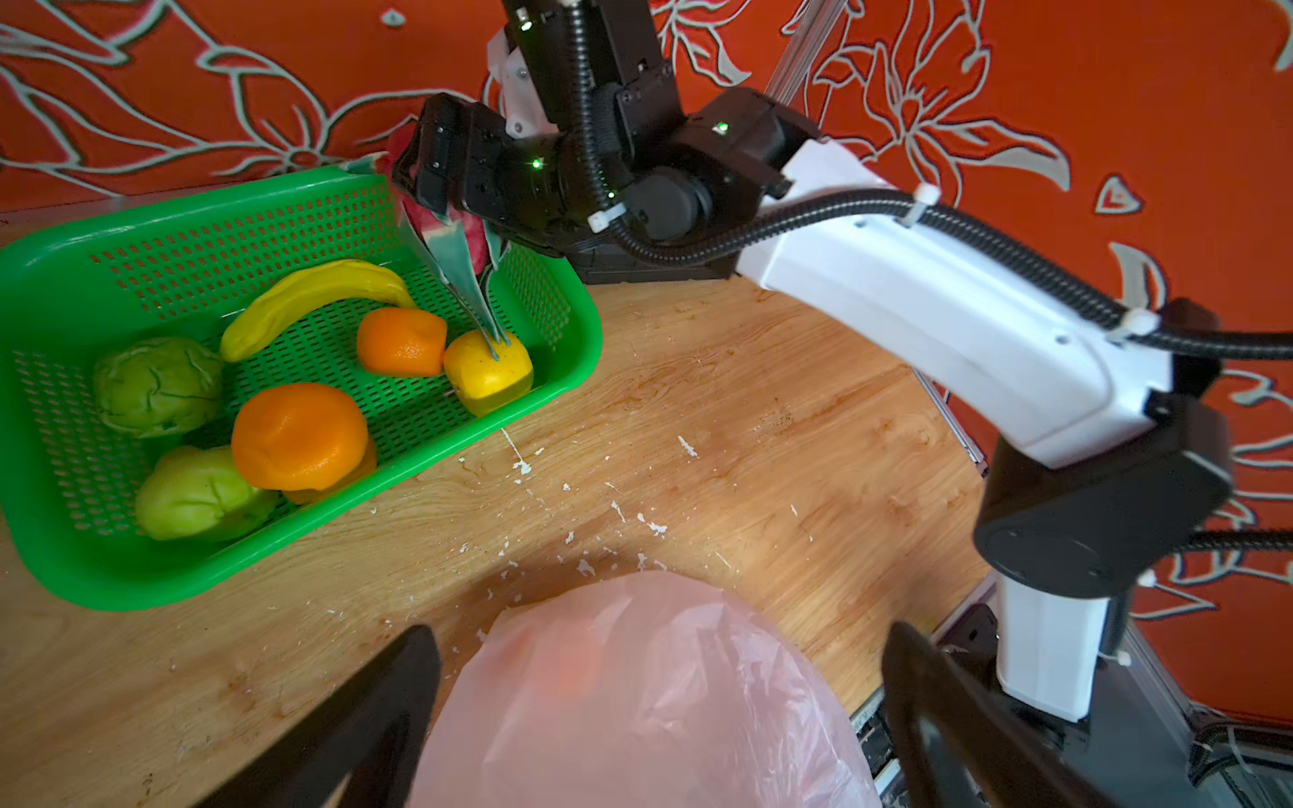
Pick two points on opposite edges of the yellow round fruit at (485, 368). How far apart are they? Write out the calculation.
Physical size ≈ 6.7 cm
Opposite edges: (454, 385), (526, 348)
Size in pixels = √((526 - 454)² + (385 - 348)²) = 81 px
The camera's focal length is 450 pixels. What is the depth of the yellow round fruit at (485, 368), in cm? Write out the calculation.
Distance from the camera = focal length · physical size / size in pixels = 450 · 6.7 / 81 = 37.2 cm
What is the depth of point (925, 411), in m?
0.633
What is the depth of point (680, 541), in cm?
46.1
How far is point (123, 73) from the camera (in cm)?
37.5
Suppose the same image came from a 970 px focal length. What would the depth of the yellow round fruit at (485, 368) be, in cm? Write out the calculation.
Distance from the camera = focal length · physical size / size in pixels = 970 · 6.7 / 81 = 80.2 cm
